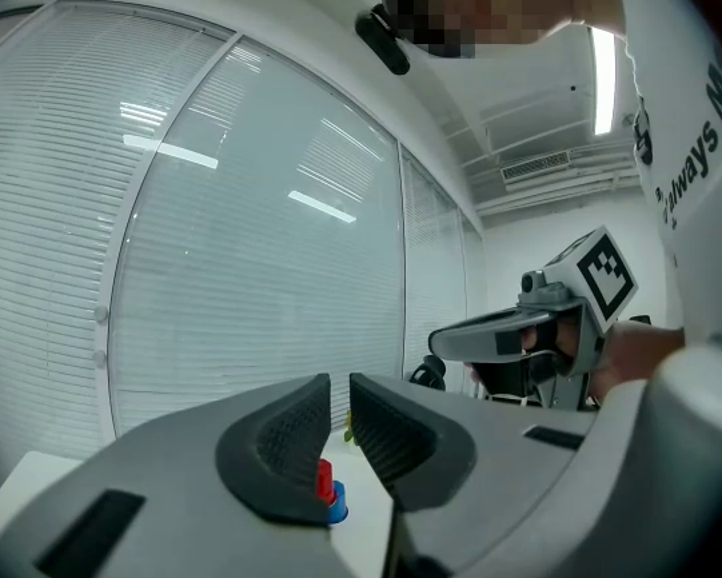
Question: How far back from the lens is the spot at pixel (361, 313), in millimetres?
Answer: About 769 millimetres.

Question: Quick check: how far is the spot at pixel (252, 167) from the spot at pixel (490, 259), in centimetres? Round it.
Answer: About 299 centimetres.

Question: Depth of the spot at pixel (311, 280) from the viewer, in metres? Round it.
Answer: About 0.62 metres.

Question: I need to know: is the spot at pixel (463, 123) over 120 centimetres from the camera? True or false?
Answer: True.

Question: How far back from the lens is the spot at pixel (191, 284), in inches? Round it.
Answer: About 15 inches.

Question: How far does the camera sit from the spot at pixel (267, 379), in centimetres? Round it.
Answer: About 50 centimetres.

